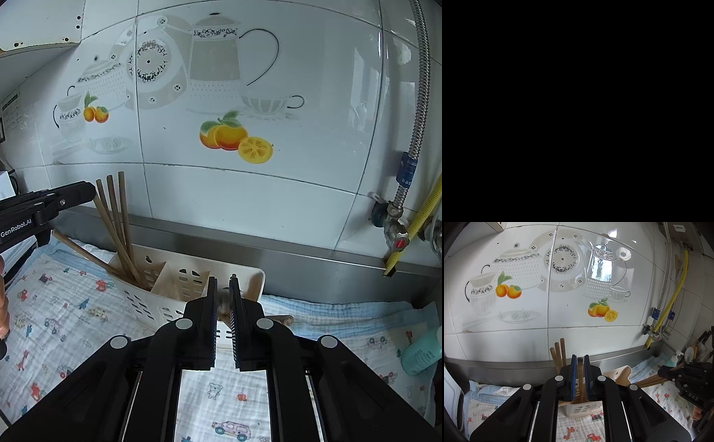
the tiled wall located at (511, 340) depth estimate ... 8.9 inches
the point at (555, 323) vs the point at (548, 300) closest ... the point at (548, 300)
sensor-to-cream plastic utensil holder located at (582, 410) distance ... 8.3 inches
viewer distance to the point at (601, 343) ... 13.1 inches
extra camera distance the point at (636, 364) compared to the point at (639, 260) ... 9.2 inches
3D dist the cream plastic utensil holder located at (582, 410) to the tiled wall located at (511, 340) ... 10.2 inches
camera depth of the point at (632, 268) ... 9.2 inches
